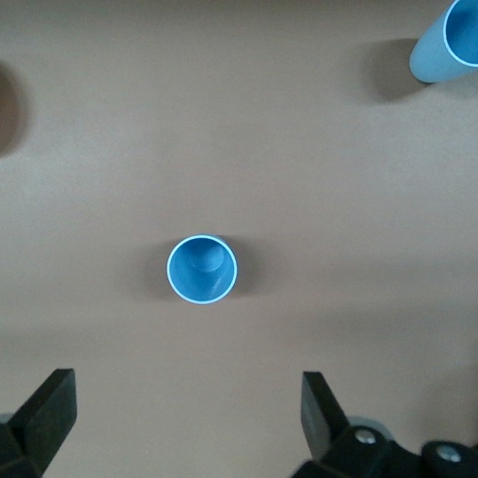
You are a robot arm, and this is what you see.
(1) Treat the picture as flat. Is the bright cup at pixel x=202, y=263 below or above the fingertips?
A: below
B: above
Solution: B
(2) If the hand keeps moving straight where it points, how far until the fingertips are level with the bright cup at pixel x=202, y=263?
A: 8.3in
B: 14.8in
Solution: B
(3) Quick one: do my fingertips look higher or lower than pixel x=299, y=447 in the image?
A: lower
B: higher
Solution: B
